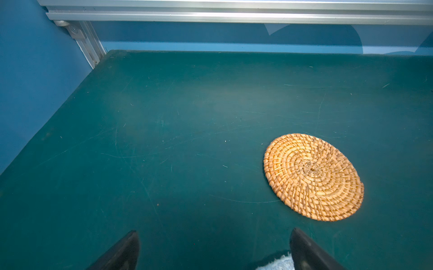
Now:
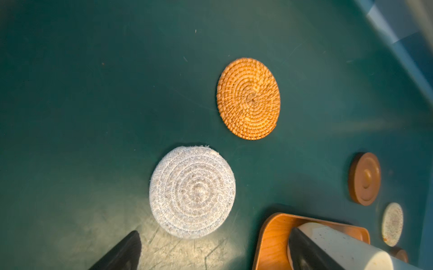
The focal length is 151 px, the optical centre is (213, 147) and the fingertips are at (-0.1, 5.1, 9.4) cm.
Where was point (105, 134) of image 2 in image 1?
out of view
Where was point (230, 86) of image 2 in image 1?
[278, 168]
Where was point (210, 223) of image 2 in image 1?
out of view
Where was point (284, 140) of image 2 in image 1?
[391, 198]
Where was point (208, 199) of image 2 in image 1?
out of view
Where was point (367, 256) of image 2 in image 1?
out of view
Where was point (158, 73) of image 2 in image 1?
[203, 190]
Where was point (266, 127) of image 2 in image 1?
[353, 191]
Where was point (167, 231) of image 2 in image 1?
out of view
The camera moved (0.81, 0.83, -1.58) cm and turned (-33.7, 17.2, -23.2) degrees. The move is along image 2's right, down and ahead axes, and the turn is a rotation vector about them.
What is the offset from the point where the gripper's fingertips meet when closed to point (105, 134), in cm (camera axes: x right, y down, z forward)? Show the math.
Same point in image 1: out of view, so can't triangulate
Estimated depth ~ 14.9 cm
Right of the camera = (x - centre x) * depth / focal length = (105 - 213) * 14.9 / 151 = -10.7 cm
Down from the camera = (y - centre y) * depth / focal length = (134 - 147) * 14.9 / 151 = -1.3 cm
From the fingertips = (right, down, depth) - fingertips = (-10.7, -1.3, 14.9) - (-0.1, 5.1, 9.4) = (-10.6, -6.4, 5.5) cm
Between the fingers? no
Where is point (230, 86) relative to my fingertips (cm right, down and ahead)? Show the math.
Same point in image 1: (278, 168)
Lens distortion: small
Without the rotation = (278, 168) rotated by (33.7, -17.2, 23.2) degrees = (236, 94)
Parallax in y = 94 - 86 = 8 px, too small to triangulate
Estimated depth ~ 19.9 cm
Right of the camera ~ 2.2 cm
Down from the camera ~ -7.6 cm
From the fingertips = (right, down, depth) - fingertips = (2.2, -7.6, 19.9) - (-0.1, 5.1, 9.4) = (2.3, -12.7, 10.5) cm
Between the fingers? no
